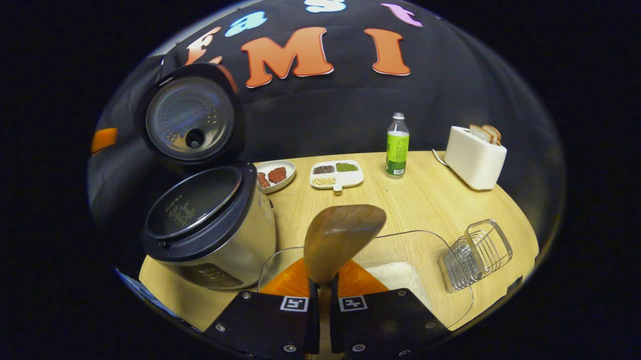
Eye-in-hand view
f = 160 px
lens-to-wooden spoon at x=340, y=237 distance (cm) = 7.3
the table at x=430, y=200 distance from viewpoint (cm) = 32.9
distance from camera to the point at x=413, y=238 (cm) = 24.9
farther from viewpoint the point at x=281, y=149 vs the point at x=415, y=159 = point at x=281, y=149
Distance (the table at x=430, y=200, the point at x=262, y=93) (cm) = 70.4
